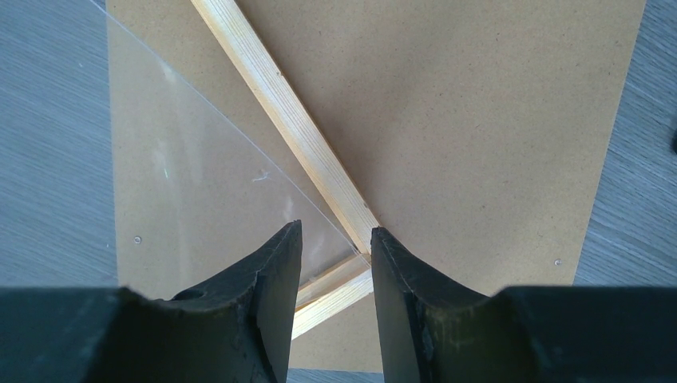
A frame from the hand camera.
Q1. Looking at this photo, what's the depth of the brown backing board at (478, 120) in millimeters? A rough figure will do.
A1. Approx. 210 millimeters.

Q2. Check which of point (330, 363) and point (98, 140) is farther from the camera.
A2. Point (330, 363).

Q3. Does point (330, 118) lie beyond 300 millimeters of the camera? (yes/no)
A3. No.

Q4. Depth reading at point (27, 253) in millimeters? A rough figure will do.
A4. Approx. 223 millimeters.

